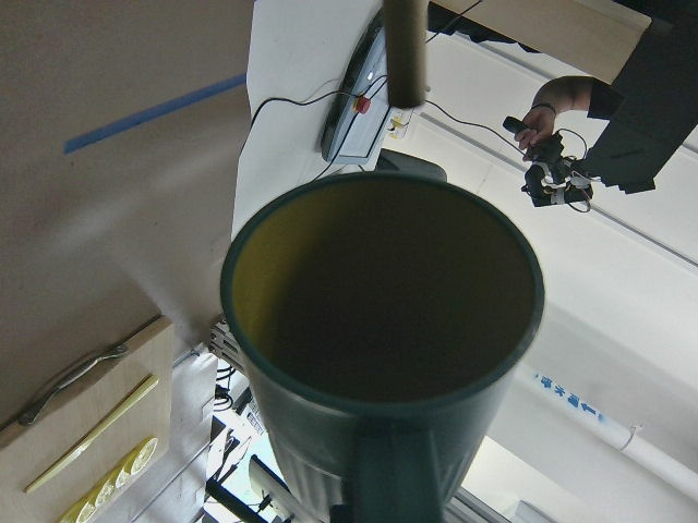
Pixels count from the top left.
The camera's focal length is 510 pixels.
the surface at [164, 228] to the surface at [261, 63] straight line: 29.0 cm
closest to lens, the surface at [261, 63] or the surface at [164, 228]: The surface at [164, 228]
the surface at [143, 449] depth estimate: 71.1 cm
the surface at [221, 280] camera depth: 12.8 cm
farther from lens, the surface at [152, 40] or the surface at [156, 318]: The surface at [156, 318]
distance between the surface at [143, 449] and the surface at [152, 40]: 56.4 cm
